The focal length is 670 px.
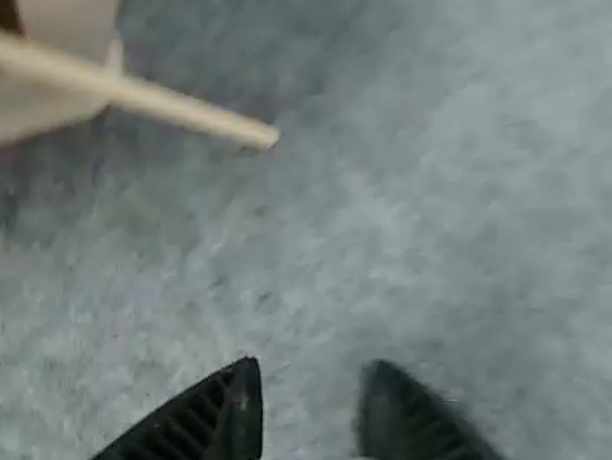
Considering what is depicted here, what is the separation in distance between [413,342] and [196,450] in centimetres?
14.8

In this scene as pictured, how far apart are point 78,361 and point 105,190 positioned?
54 mm

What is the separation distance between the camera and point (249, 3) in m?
0.226

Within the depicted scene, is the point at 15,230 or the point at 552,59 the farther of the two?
the point at 552,59

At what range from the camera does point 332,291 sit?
0.761ft

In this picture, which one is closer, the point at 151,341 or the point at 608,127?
the point at 151,341

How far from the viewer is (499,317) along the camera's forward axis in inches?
9.93

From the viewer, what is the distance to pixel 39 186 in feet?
0.669

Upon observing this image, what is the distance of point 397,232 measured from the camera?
240 mm

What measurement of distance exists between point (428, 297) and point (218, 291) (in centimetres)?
7.7

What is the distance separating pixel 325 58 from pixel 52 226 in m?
0.106

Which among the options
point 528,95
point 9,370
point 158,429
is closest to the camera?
point 158,429

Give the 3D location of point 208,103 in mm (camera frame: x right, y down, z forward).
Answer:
(-32, -41, 221)

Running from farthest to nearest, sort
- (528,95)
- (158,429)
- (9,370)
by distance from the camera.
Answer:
1. (528,95)
2. (9,370)
3. (158,429)

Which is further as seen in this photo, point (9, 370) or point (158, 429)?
point (9, 370)

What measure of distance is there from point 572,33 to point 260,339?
0.169 meters

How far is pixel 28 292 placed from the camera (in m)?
0.202

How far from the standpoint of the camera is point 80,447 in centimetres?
20.5

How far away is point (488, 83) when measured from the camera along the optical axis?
0.254 m

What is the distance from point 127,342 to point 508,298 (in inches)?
5.52

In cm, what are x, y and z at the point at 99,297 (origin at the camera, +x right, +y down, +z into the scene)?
(-6.5, 2.1, 20.8)

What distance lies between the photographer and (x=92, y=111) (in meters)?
0.209

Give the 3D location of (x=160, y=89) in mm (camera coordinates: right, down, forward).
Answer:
(-46, -45, 216)
